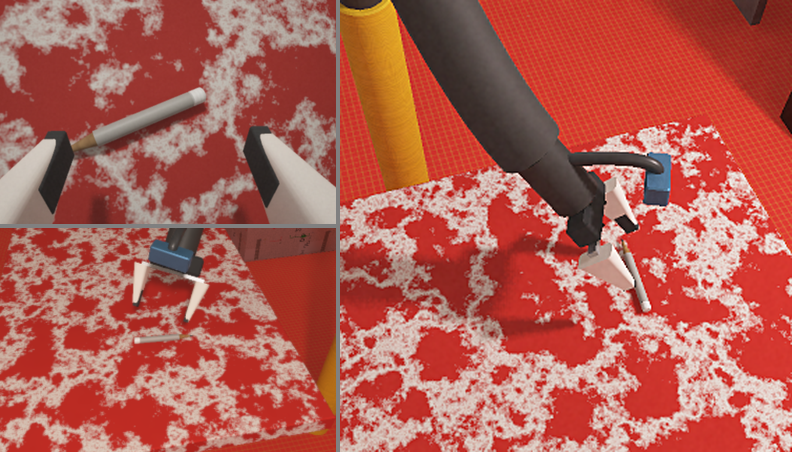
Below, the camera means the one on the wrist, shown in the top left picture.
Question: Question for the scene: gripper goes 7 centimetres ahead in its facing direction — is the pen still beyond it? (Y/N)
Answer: N

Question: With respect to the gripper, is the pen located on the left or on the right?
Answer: left

